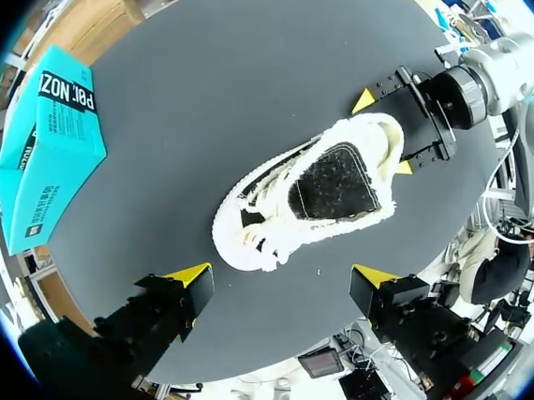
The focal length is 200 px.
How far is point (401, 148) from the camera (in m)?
0.21
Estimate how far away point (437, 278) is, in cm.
127.1
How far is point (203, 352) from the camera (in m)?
0.26
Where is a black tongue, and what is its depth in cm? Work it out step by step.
Location: (333, 190)
Endpoints: (318, 160), (339, 217)
Size in pixels = √((339 - 318)² + (217 - 160)²) = 61 px
Real size ≈ 5.0 cm
Distance from the camera = focal length × real size / size in pixels = 200 × 5.0 / 61 = 16.4 cm
